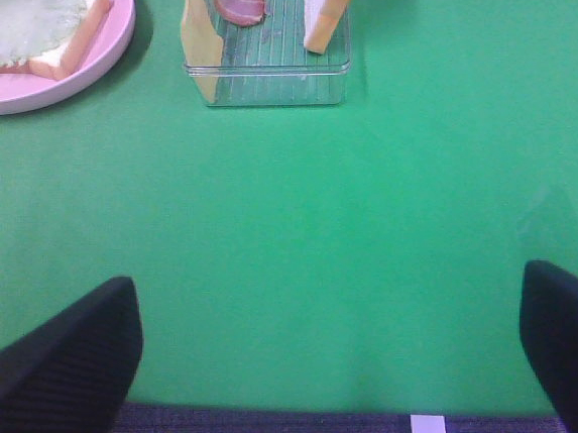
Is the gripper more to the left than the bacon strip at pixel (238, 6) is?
No.
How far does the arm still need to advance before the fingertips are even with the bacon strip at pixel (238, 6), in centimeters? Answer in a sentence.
Along the gripper's pointing direction, the bacon strip at pixel (238, 6) lies ahead of the fingertips by 42.8 centimeters.
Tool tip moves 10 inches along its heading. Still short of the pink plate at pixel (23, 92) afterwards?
Yes.
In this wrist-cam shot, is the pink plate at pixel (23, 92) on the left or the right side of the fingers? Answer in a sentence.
Relative to the gripper, the pink plate at pixel (23, 92) is on the left.
